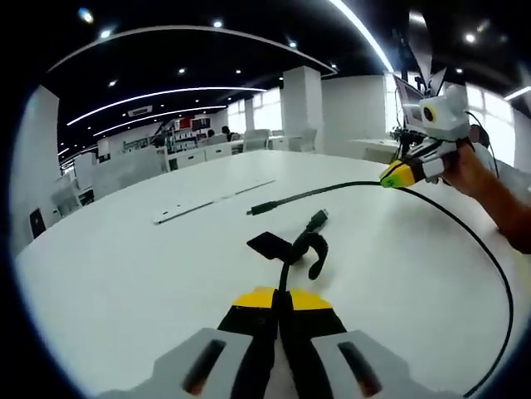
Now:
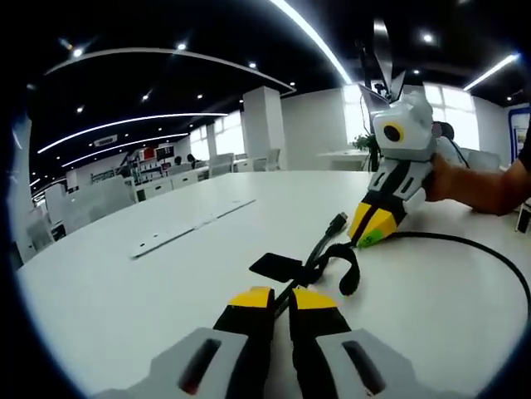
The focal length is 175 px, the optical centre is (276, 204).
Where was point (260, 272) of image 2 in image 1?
[256, 248]
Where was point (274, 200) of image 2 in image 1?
[292, 183]
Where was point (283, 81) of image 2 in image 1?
[324, 62]
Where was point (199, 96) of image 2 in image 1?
[238, 71]
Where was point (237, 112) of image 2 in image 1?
[277, 89]
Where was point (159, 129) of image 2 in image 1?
[196, 100]
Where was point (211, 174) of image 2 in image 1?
[245, 148]
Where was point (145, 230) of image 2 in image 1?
[169, 199]
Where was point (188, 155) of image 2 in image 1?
[223, 128]
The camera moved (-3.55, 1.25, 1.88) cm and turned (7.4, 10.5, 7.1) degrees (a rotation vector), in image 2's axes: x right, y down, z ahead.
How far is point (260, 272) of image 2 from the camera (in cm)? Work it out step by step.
Match in image 1: (256, 248)
Lens distortion: small
With the camera's turn undone = (256, 248) rotated by (-7.4, -10.5, -7.1) degrees = (228, 280)
Disparity in x = 228 - 260 = -32 px
Pixels from centre = 228 - 276 = -48 px
Depth = (focal length * move right - pixels from centre * move ahead) / disparity = (175 * (-3.55) - (-48) * 1.88) / (-32) = (-621.25 - (-90.24)) / (-32) = -531.01 / (-32) = 16.6 cm
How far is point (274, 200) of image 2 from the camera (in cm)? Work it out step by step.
Match in image 1: (292, 183)
Lens distortion: small
With the camera's turn undone = (292, 183) rotated by (-7.4, -10.5, -7.1) degrees = (259, 206)
Disparity in x = 259 - 274 = -15 px
Pixels from centre = 259 - 276 = -17 px
Depth = (focal length * move right - pixels from centre * move ahead) / disparity = (175 * (-3.55) - (-17) * 1.88) / (-15) = (-621.25 - (-31.96)) / (-15) = -589.29 / (-15) = 39.3 cm
